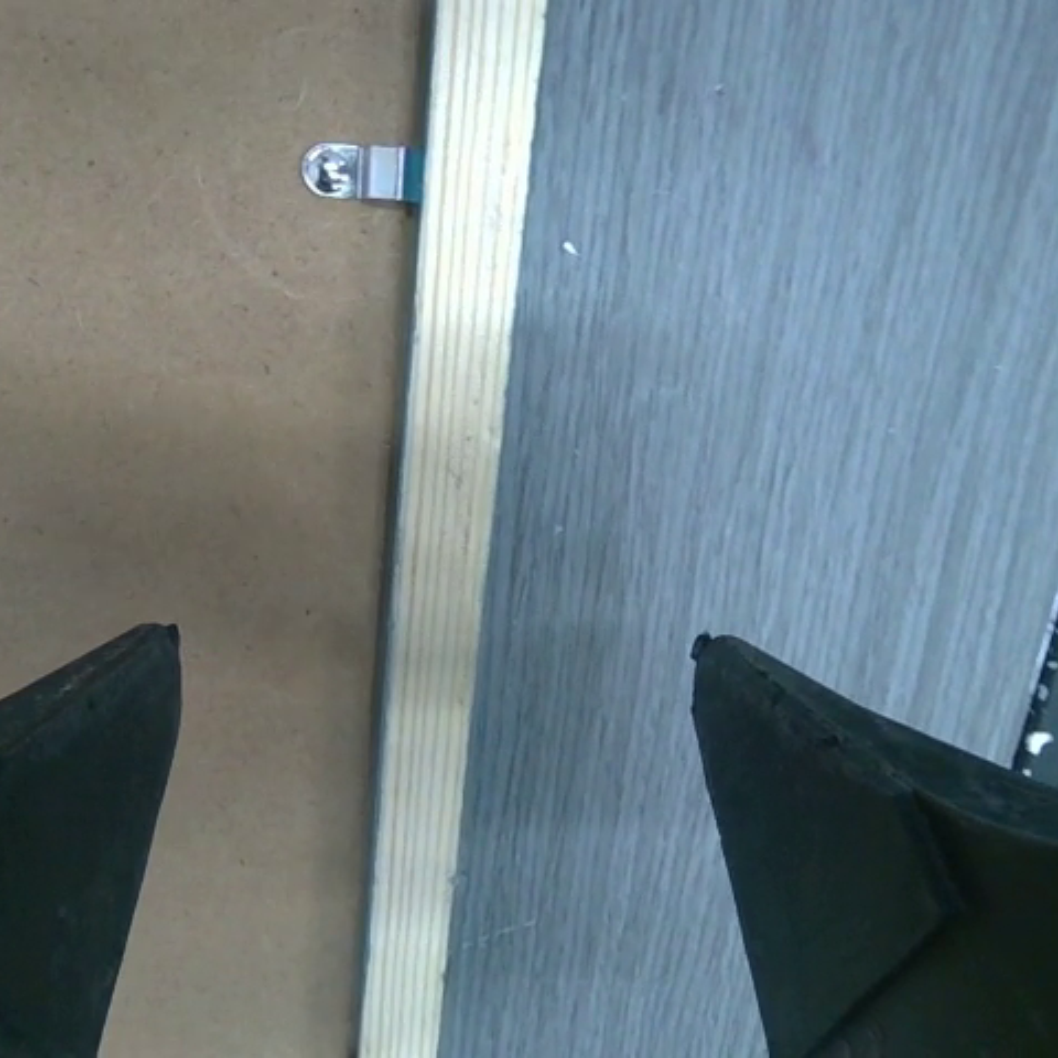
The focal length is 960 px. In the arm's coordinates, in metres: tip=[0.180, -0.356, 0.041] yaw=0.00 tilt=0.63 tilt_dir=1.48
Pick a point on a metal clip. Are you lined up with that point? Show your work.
Metal clip: pixel (351, 170)
Where the gripper would land if lowered vertically: (430, 616)
Error right in the picture ~ -0.012 m
Error up in the picture ~ 0.072 m
Picture right, in the arm's axes = (cos(yaw), sin(yaw)) = (cos(0.00), sin(0.00)) = (1.000, 0.000)
Picture up, in the arm's axes = (-sin(yaw), cos(yaw)) = (0.000, 1.000)
Move = error right * picture right + error up * picture up = -0.012 * (1.000, 0.000) + 0.072 * (0.000, 1.000) = (-0.012, 0.072) m
Target = tip + move = (0.180, -0.356) + (-0.012, 0.072) = (0.168, -0.284) m
Distance to move = sqrt((-0.012)**2 + 0.072**2) = 0.073 m
Lined up (within 0.02 m)? 0.073 >= 0.02, so no
